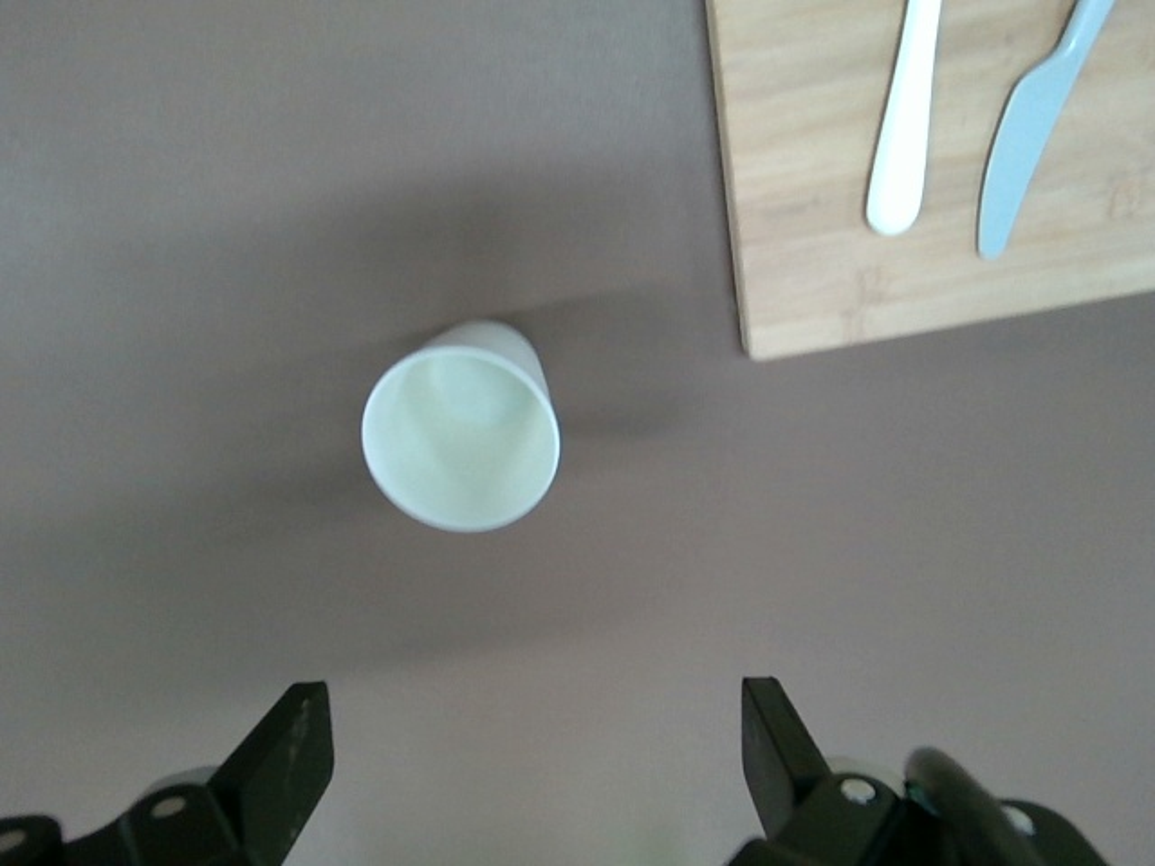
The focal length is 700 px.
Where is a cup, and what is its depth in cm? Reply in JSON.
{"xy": [459, 423], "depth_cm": 33.8}
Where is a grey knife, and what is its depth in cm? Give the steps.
Position in the image: (1036, 100)
Opposite edges: (1005, 109), (1052, 130)
Apparent span = √((1052 - 1005)² + (130 - 109)²) = 51 px
Actual span ≈ 2.2 cm
Distance from the camera = focal length × actual span / apparent span = 700 × 2.2 / 51 = 30.2 cm
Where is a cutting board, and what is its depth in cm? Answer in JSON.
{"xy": [803, 67], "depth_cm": 27.7}
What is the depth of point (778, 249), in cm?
30.6
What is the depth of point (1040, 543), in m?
0.387
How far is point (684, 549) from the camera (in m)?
0.383
